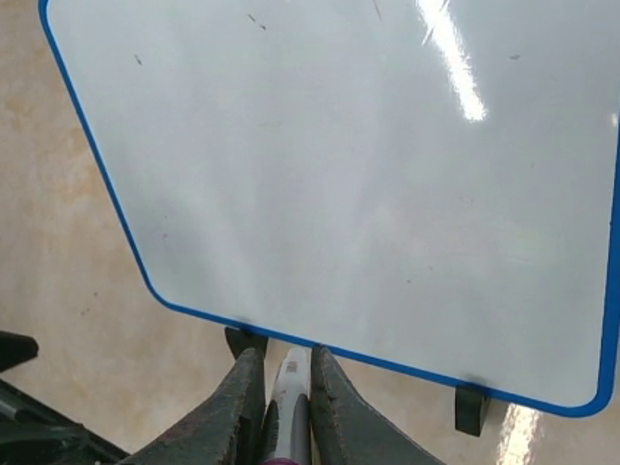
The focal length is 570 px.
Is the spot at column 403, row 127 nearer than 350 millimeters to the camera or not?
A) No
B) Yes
B
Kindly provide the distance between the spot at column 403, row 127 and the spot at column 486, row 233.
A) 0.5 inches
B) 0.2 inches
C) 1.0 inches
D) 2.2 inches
D
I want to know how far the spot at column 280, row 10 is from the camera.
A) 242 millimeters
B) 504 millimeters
A
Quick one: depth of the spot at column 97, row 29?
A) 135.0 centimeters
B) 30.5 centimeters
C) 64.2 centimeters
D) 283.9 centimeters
B
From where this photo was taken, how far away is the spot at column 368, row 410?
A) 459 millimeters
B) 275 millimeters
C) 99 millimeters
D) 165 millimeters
C
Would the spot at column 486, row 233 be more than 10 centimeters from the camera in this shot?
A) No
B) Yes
B
